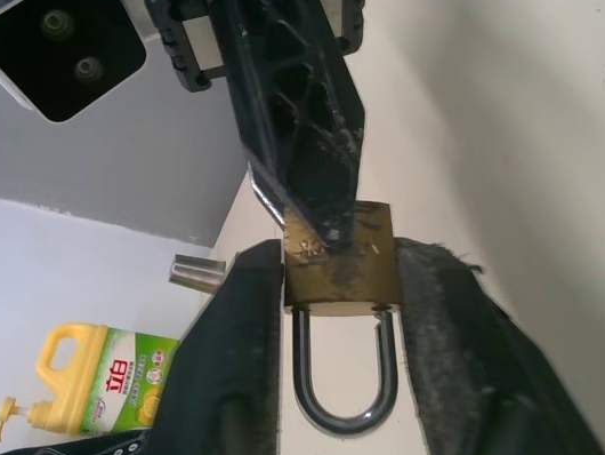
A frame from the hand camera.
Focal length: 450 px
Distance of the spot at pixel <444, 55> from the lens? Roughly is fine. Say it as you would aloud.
twenty-four centimetres

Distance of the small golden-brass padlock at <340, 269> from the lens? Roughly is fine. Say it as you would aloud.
ten centimetres

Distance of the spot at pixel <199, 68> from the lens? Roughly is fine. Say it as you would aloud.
fourteen centimetres

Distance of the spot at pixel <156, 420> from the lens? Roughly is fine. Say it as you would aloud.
six centimetres

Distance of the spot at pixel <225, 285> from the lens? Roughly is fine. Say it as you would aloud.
eight centimetres

